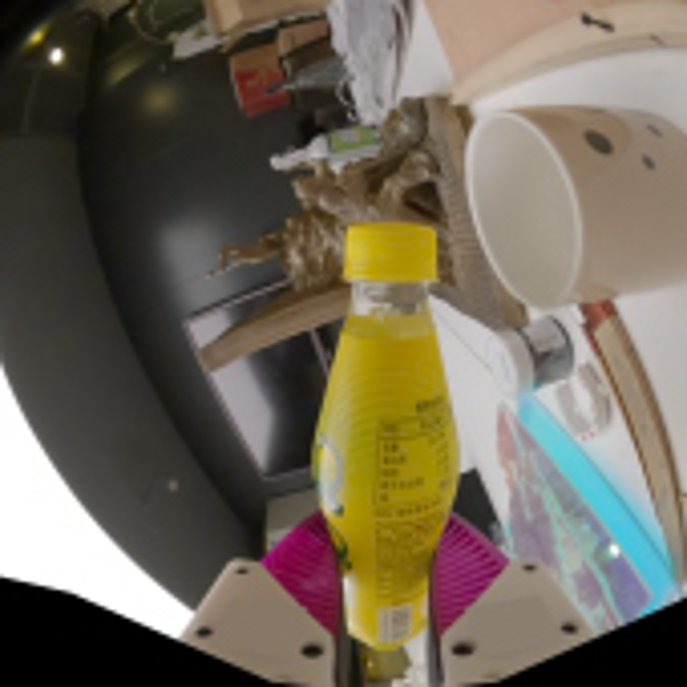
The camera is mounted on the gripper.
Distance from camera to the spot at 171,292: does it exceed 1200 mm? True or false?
True
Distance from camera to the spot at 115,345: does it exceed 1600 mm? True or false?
True
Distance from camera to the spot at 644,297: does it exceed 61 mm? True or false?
True
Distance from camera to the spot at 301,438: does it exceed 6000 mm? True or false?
False
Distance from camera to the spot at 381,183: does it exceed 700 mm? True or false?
False
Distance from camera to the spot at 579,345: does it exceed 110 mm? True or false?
True
